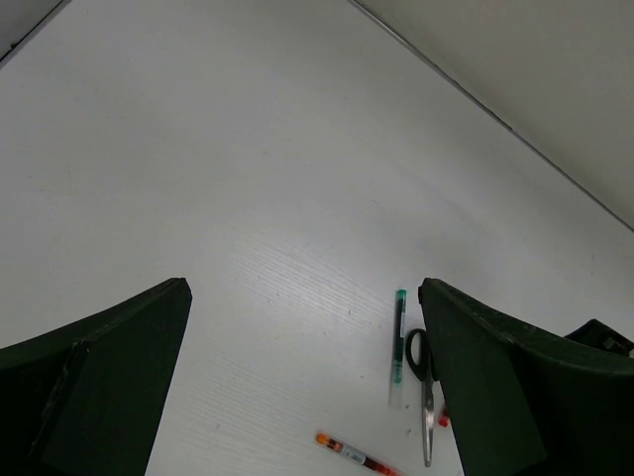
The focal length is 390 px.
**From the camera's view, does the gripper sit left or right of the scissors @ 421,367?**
Left.

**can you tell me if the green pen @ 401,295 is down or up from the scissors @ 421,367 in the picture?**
Up.

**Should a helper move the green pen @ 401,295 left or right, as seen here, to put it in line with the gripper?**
Left.

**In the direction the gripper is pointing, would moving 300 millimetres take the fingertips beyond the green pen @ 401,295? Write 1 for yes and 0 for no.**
1

